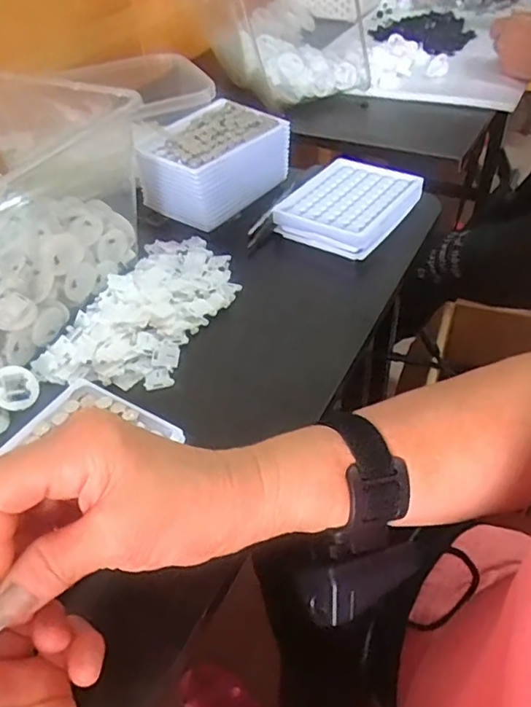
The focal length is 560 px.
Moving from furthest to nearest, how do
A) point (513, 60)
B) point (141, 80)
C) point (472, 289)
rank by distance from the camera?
point (472, 289) > point (513, 60) > point (141, 80)

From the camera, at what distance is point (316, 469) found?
281mm

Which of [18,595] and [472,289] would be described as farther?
[472,289]

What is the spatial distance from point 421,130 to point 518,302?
1.072 feet

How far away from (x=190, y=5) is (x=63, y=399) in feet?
2.287

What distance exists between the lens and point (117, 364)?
423 millimetres

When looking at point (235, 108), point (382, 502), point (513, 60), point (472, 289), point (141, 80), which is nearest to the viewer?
point (382, 502)

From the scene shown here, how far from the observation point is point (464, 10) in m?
1.009

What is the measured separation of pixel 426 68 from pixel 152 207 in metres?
0.478

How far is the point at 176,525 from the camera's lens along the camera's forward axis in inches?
9.27

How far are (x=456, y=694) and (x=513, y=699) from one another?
0.285 ft

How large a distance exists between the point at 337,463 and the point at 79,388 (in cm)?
20.6

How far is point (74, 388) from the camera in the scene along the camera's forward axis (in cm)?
39.8

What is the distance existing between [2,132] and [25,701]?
0.478 m

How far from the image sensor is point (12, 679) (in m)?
0.255

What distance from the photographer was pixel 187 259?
52.6 cm

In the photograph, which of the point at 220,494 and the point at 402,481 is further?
the point at 402,481

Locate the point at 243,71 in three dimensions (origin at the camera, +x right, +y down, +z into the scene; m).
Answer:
(-0.028, -0.372, 0.745)

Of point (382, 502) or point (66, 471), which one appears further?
point (382, 502)

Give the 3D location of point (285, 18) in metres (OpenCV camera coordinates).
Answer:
(0.034, -0.572, 0.963)

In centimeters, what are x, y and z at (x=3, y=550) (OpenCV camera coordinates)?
(-10.8, 8.2, 23.3)

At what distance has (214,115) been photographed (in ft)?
1.867

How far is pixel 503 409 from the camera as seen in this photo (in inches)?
12.73
